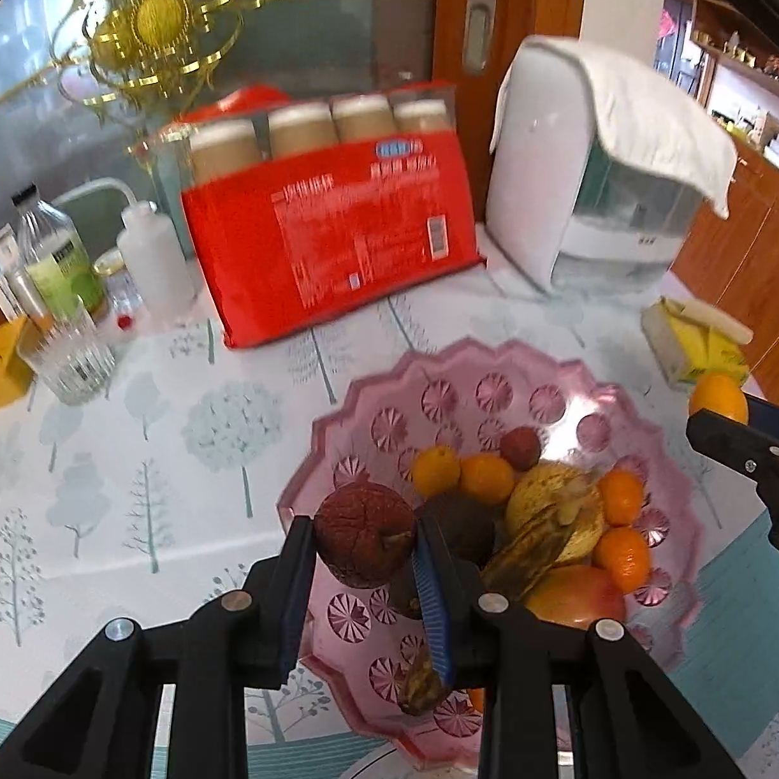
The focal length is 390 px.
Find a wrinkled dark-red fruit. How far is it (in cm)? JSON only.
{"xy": [365, 525], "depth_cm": 10.9}
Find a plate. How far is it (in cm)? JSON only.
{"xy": [461, 396], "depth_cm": 27.5}
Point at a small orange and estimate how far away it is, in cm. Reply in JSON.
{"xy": [620, 551], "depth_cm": 19.3}
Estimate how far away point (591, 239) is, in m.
0.309
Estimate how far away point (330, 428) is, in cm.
23.4
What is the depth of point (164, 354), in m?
0.357
